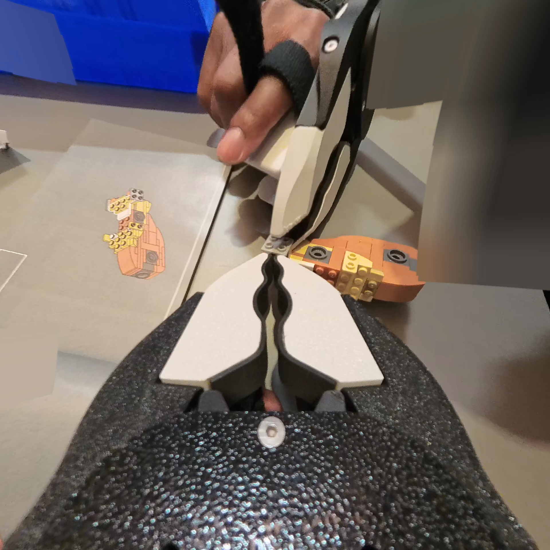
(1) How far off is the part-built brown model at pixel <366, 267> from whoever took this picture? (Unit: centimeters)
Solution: 13.6
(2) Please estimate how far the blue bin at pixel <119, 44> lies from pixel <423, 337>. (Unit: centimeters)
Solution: 32.9
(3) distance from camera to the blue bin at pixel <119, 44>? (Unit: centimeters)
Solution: 18.9
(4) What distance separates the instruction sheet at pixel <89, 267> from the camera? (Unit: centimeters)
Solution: 15.1
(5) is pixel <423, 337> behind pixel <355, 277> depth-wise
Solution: yes
